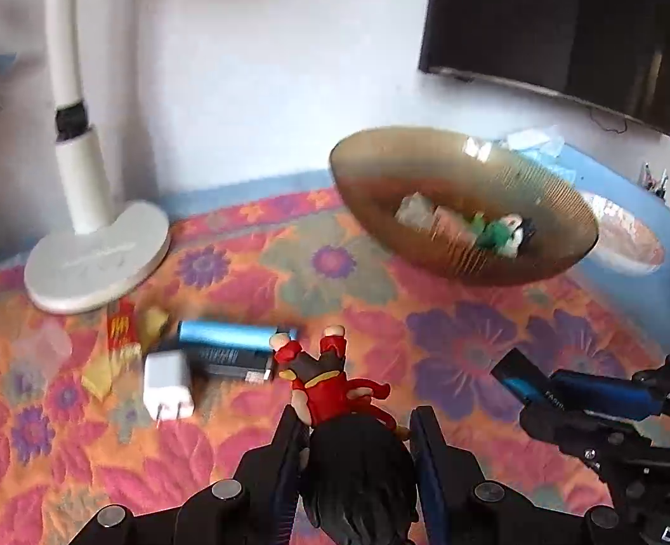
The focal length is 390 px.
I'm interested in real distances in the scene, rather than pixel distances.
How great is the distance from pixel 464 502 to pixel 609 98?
72.7 cm

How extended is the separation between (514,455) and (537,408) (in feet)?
0.27

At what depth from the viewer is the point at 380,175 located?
1.428ft

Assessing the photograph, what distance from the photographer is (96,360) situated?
0.24 metres

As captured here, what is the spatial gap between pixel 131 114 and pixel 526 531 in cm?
46.5

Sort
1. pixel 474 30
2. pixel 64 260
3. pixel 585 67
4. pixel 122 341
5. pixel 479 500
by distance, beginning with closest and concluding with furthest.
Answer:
pixel 479 500 → pixel 122 341 → pixel 64 260 → pixel 474 30 → pixel 585 67

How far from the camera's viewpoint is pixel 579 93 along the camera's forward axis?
47.8 centimetres

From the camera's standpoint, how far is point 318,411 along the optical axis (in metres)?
0.11

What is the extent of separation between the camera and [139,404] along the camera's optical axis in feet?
0.71

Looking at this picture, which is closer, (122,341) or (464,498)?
(464,498)

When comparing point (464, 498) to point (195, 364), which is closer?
point (464, 498)

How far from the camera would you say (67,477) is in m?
0.17

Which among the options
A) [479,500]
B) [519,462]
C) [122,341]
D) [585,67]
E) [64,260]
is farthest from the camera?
[585,67]

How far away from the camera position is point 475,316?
29.9 centimetres

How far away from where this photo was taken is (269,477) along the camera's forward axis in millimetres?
81

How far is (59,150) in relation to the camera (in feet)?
0.90

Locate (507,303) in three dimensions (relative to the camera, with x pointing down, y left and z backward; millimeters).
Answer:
(25, -148, -313)

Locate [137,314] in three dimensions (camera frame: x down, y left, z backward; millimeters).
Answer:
(28, 151, -270)

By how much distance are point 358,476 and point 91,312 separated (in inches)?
10.96

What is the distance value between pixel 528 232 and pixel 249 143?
0.33 meters

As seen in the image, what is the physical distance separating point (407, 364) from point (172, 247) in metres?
0.24

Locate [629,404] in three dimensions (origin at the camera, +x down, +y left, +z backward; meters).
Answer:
(0.055, -0.130, -0.129)

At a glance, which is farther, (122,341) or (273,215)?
(273,215)
